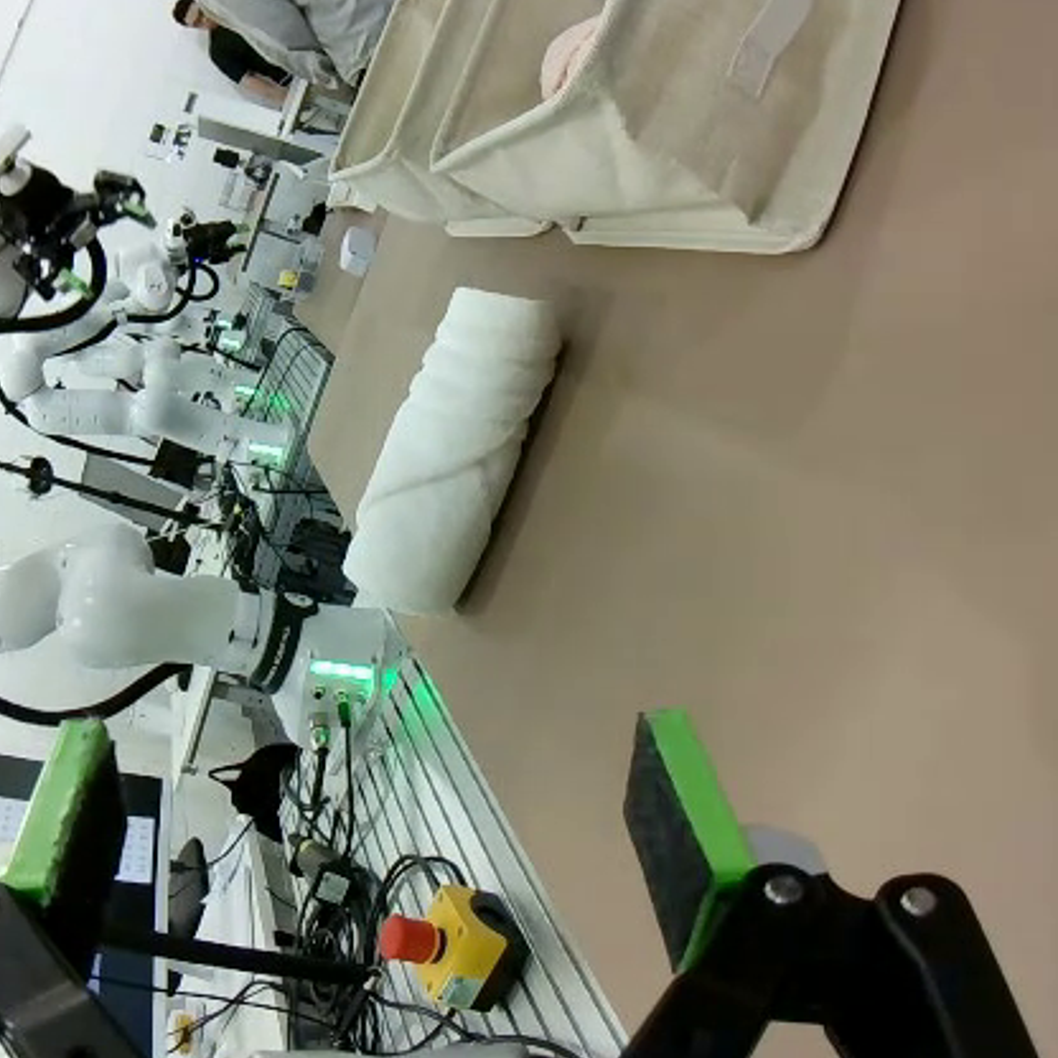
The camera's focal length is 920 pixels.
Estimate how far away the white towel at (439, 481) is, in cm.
58.1
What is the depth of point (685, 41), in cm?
32.9
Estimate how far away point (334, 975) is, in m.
0.786
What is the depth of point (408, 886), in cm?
86.2
